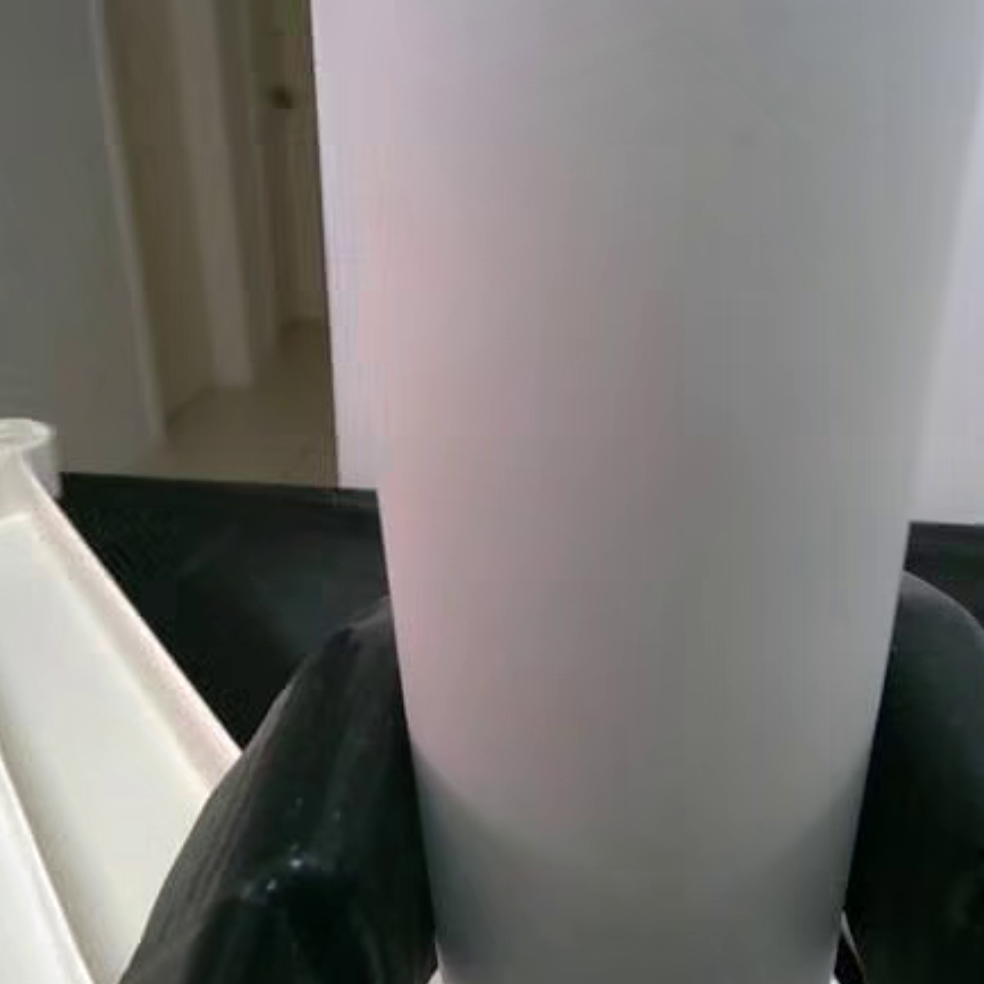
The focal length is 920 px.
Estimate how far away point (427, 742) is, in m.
0.065
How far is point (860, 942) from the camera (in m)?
0.066
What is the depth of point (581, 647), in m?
0.056
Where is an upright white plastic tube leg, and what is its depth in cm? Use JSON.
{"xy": [642, 456], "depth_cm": 5.3}
